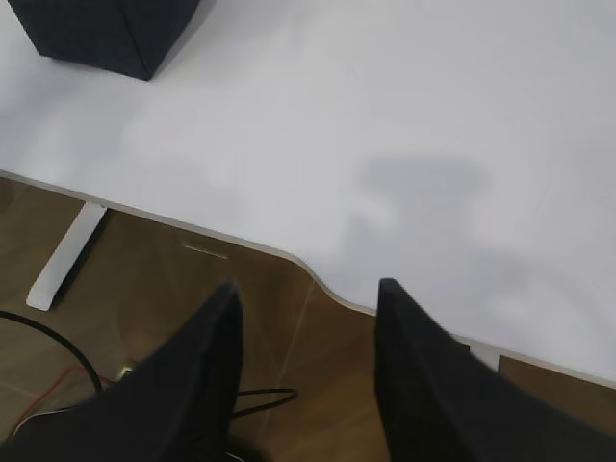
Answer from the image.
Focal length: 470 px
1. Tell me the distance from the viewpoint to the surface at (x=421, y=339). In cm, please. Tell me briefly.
From where the picture was taken, the surface at (x=421, y=339) is about 8.8 cm away.
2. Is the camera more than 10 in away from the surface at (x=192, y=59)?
yes
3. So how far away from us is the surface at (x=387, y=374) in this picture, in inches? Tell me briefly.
The distance between the lens and the surface at (x=387, y=374) is 4.0 in.
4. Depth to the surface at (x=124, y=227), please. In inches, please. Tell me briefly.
The surface at (x=124, y=227) lies at roughly 50.7 in from the camera.
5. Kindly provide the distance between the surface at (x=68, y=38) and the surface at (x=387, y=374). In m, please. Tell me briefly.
The estimated distance from the surface at (x=387, y=374) to the surface at (x=68, y=38) is 0.457 m.
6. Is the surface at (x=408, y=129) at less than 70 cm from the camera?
yes
